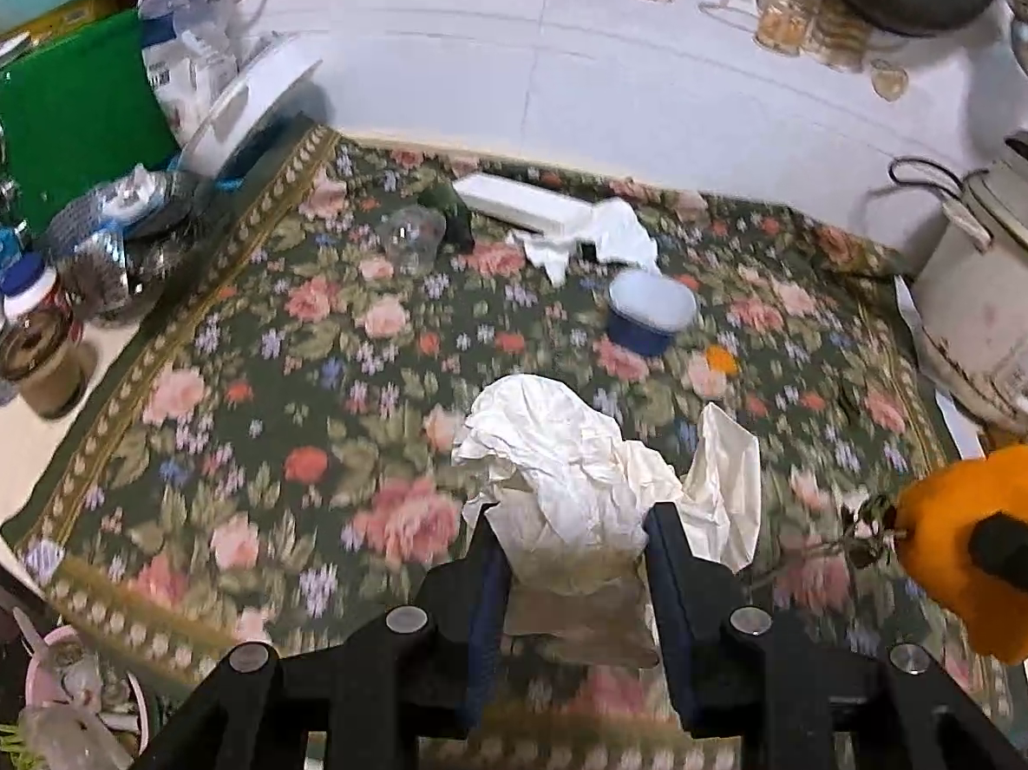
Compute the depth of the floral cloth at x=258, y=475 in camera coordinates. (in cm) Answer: 28.6 centimeters.
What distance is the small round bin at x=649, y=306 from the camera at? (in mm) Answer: I'd say 409 millimeters.
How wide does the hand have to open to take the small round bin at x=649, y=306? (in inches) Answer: Maybe 2.4 inches.
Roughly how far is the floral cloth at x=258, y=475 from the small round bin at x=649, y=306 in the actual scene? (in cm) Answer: ~30.5 centimeters
